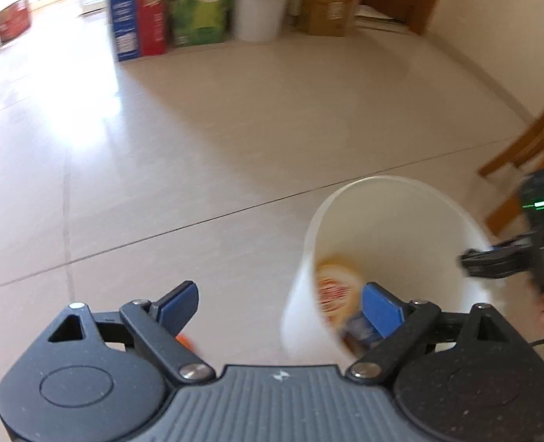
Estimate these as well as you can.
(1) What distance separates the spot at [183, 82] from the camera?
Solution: Around 838 mm.
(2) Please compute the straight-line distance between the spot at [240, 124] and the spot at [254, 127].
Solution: Around 38 mm.
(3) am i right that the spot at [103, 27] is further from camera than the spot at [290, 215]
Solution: Yep.
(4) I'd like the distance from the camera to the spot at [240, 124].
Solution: Around 734 mm.
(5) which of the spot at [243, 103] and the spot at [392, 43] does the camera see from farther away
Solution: The spot at [392, 43].
